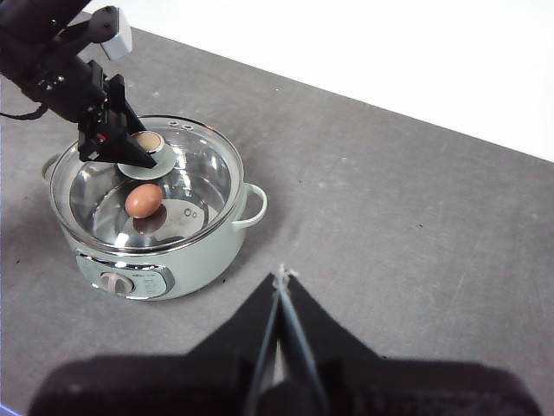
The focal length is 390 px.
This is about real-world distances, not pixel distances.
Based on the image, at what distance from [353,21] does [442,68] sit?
0.196 m

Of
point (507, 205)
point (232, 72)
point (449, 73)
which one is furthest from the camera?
point (232, 72)

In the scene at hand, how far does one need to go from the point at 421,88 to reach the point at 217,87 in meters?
0.427

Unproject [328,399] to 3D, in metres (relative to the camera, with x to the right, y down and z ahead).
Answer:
(0.008, 0.033, 0.066)

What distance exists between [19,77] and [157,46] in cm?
62.3

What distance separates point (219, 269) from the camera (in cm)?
53.9

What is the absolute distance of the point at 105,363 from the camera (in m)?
0.056

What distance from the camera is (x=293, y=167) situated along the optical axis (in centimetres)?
72.5

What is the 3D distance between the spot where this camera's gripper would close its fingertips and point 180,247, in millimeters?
343

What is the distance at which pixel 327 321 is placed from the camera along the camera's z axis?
0.095 meters

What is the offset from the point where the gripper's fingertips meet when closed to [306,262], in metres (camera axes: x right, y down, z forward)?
(0.036, 0.061, 0.474)

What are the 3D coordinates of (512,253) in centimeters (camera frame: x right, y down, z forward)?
(37.9, 7.8, 64.9)

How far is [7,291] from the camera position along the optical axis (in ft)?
1.759

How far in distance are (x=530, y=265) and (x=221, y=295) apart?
497 millimetres

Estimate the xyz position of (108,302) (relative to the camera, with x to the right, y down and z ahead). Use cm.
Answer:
(-24.2, 13.3, 54.1)

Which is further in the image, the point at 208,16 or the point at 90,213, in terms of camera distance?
the point at 208,16

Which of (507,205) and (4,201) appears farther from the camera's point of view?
(507,205)

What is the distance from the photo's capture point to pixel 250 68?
2.960ft

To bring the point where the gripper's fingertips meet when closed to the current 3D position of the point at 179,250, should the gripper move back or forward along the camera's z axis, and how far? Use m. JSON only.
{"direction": "forward", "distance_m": 0.321}

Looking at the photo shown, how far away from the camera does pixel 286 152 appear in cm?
74.9

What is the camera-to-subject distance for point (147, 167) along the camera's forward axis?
0.466 metres

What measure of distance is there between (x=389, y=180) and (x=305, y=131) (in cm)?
19.4

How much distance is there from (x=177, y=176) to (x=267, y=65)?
1.431ft

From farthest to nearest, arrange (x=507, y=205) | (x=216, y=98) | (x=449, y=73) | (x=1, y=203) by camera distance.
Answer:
1. (x=216, y=98)
2. (x=449, y=73)
3. (x=507, y=205)
4. (x=1, y=203)

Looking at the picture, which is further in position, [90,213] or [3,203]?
[3,203]

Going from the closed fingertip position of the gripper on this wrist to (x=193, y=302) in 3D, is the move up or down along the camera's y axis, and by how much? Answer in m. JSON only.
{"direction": "down", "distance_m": 0.109}

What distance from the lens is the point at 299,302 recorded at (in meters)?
0.105
